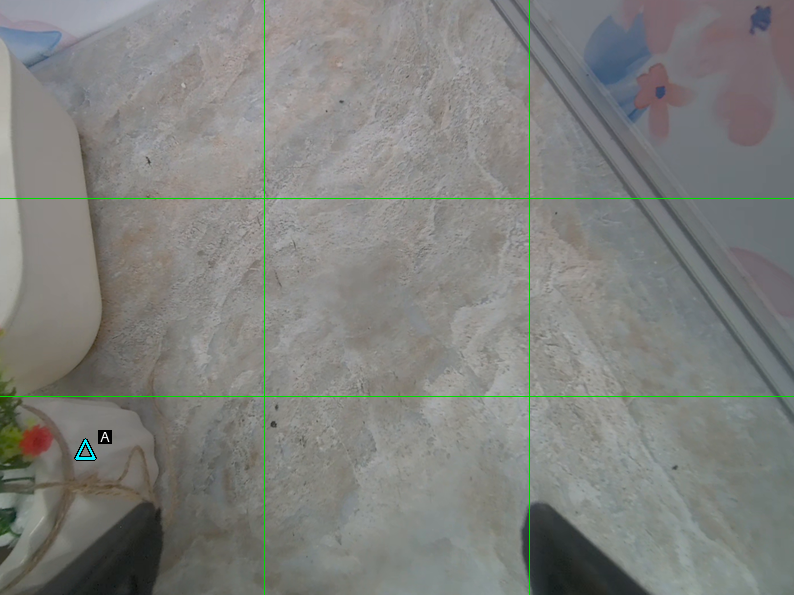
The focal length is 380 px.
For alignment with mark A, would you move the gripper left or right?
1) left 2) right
1)
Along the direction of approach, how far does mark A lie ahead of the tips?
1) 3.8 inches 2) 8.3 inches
1)
